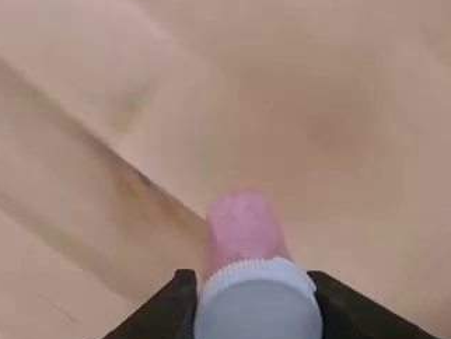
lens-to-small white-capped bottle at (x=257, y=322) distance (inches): 3
